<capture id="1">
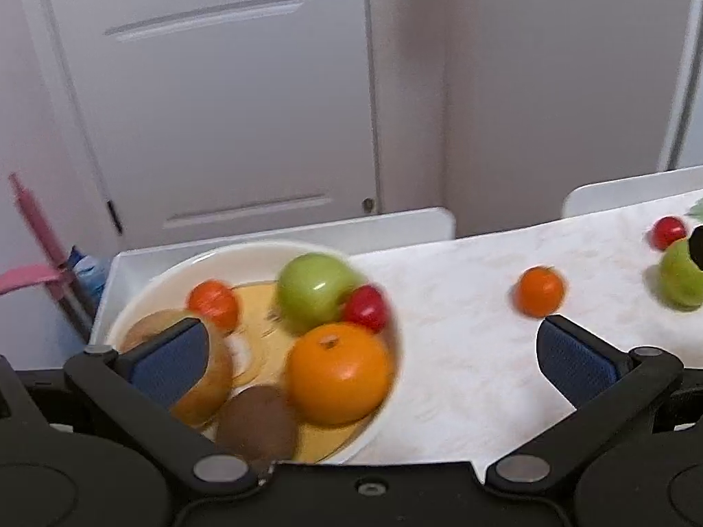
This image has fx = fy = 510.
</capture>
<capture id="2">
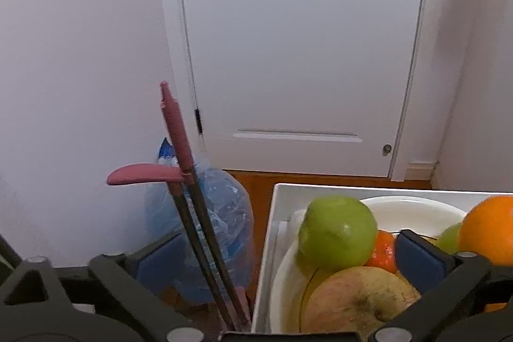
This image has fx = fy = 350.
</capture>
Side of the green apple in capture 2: right.
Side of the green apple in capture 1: right.
